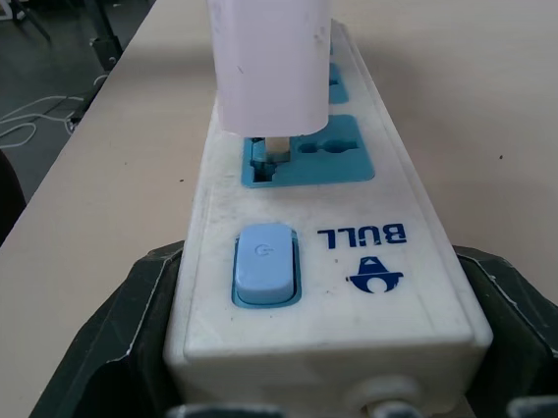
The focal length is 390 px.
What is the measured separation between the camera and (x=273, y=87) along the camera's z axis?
2.86 inches

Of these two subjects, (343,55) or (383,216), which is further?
(343,55)

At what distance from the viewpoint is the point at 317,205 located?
84 mm

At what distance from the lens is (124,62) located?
0.920ft

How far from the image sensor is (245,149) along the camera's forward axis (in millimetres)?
105

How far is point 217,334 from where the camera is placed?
64mm

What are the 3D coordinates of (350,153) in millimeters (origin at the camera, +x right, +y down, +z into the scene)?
(18, -14, 99)

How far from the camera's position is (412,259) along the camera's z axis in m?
0.072

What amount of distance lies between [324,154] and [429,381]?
0.057m

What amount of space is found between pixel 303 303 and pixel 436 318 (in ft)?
0.073

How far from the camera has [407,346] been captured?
61 mm

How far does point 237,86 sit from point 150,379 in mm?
53

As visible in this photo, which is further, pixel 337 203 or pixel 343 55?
pixel 343 55

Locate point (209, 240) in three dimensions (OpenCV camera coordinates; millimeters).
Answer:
(-14, 7, 80)

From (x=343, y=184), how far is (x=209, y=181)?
33 mm

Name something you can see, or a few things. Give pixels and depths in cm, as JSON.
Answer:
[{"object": "power strip", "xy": [315, 245], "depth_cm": 7.6}]

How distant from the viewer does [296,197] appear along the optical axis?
0.286ft
